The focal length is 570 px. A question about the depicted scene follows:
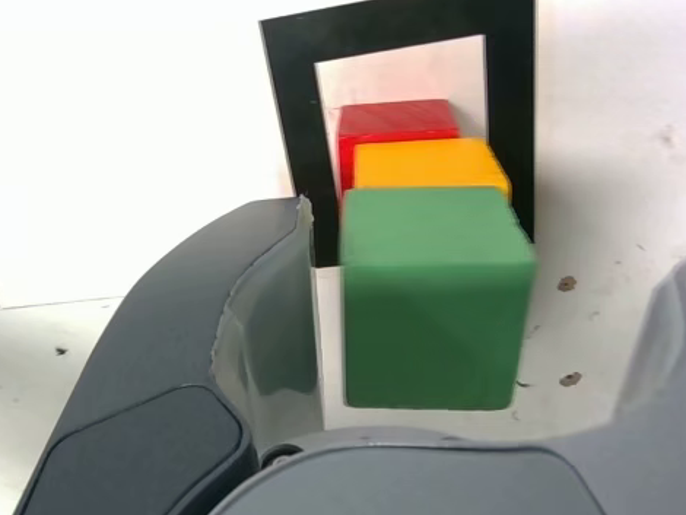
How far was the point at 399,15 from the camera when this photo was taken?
0.20m

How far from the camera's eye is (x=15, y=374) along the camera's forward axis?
29.6 cm

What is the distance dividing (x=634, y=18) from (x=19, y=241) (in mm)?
269

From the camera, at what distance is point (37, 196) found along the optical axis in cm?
24.4

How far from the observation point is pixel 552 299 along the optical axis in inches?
10.29

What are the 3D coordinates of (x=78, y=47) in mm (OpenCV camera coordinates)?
(-103, -82, 213)

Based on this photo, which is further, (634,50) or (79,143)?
(79,143)

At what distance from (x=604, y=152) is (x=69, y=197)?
224 mm

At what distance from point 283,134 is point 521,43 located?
94mm

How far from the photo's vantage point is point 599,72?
213 mm

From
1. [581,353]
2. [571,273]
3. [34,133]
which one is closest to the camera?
[34,133]

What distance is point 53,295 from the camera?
27.0 cm

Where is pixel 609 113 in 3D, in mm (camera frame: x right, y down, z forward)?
(100, -54, 220)

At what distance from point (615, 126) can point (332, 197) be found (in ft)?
0.37

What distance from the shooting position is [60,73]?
0.22 metres

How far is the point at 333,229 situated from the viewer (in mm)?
248

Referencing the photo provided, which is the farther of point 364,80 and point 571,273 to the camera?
point 571,273

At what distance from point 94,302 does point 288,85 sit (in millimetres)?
144

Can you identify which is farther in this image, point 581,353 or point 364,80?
point 581,353

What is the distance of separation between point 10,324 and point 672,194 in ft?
1.02

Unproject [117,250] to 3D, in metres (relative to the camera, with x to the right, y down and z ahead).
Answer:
(-0.104, -0.003, 0.256)

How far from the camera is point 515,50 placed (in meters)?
0.21

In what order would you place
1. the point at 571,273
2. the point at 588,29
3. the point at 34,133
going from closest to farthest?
the point at 588,29 < the point at 34,133 < the point at 571,273
